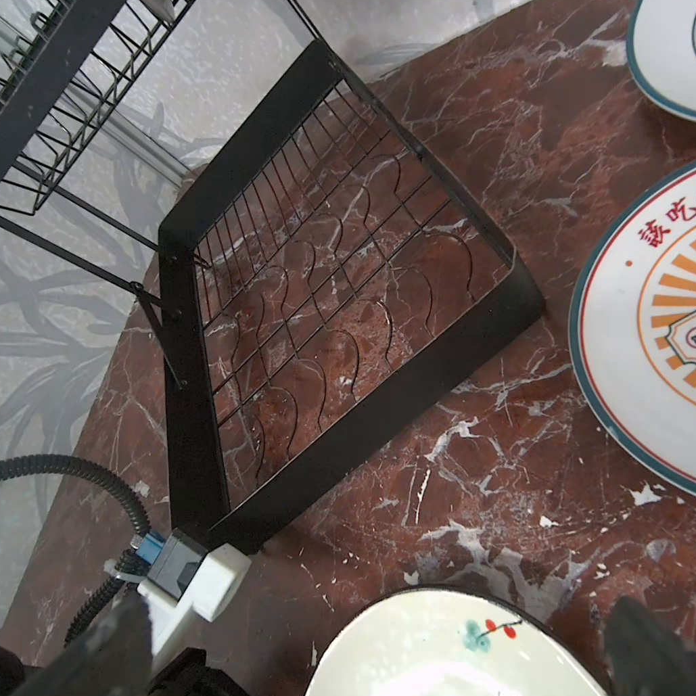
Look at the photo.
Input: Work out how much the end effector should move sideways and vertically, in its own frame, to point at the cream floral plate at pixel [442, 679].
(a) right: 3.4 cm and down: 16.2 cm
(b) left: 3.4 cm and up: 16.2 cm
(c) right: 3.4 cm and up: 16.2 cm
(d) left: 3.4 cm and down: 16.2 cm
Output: a
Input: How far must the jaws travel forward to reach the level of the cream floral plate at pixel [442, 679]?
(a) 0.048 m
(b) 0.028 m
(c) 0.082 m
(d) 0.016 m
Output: c
